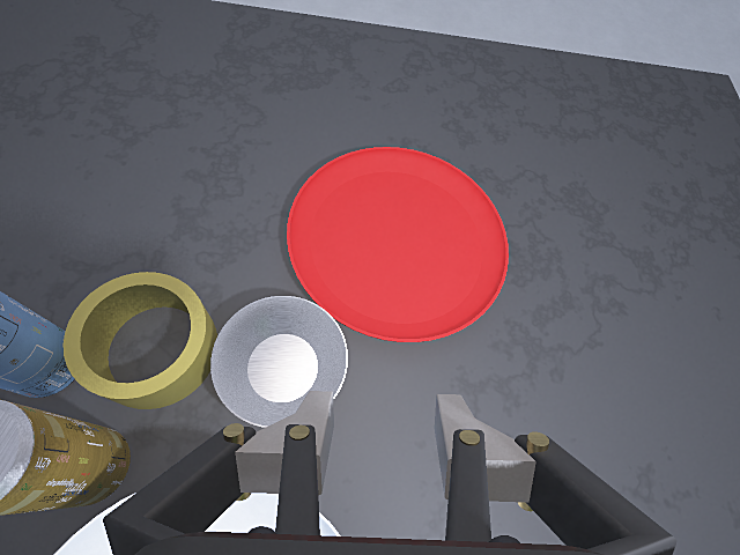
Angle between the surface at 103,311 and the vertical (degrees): 0 degrees
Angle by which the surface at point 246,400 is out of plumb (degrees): 40 degrees
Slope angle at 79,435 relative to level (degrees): 90 degrees
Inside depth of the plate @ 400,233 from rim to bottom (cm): 1.5 cm
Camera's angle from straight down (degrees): 26 degrees
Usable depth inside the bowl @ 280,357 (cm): 3.1 cm
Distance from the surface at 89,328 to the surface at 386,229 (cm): 26.9 cm
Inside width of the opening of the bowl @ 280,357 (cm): 10.3 cm
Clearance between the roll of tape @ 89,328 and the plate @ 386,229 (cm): 8.1 cm
